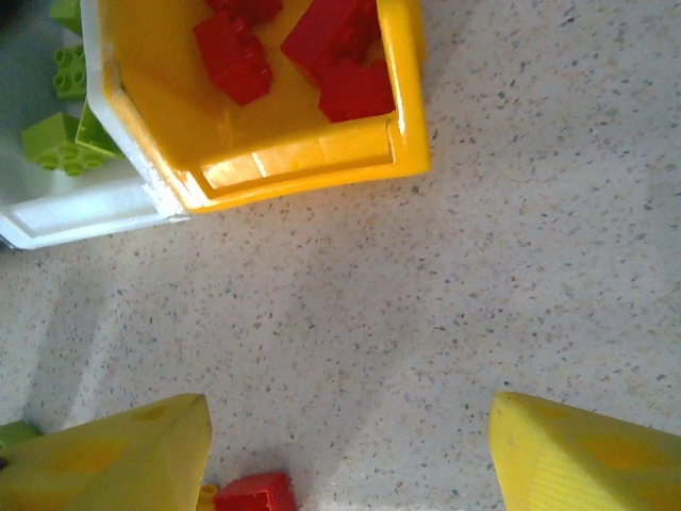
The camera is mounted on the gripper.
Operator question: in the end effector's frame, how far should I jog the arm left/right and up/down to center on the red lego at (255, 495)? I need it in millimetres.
43 mm left / 117 mm down.
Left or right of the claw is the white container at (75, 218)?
Left.
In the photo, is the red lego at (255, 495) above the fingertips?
No.
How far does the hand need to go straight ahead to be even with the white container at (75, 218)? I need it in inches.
5.5 in.
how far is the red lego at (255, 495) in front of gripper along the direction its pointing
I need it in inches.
2.4 in.
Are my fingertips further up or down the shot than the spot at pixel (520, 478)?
Up.
